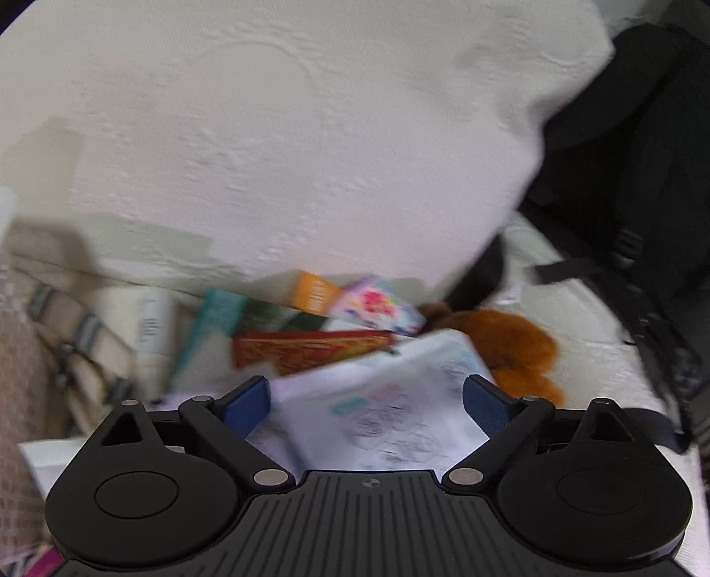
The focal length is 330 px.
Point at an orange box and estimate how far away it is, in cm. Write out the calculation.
Position in the image: (313, 293)
Endpoints: (293, 287), (335, 302)
Size in the image = √((335 − 293)² + (302 − 287)²) = 45 px
Actual size ≈ 3.5 cm
Distance from the camera = focal length × actual size / size in the image = 330 × 3.5 / 45 = 25.7 cm
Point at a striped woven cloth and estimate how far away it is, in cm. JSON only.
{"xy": [89, 346], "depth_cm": 19.0}
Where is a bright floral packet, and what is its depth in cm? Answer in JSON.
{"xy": [377, 306], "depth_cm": 25.8}
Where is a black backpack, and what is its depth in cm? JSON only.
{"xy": [630, 156], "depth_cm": 25.3}
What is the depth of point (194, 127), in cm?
17.3
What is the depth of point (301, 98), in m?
0.186
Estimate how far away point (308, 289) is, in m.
0.255
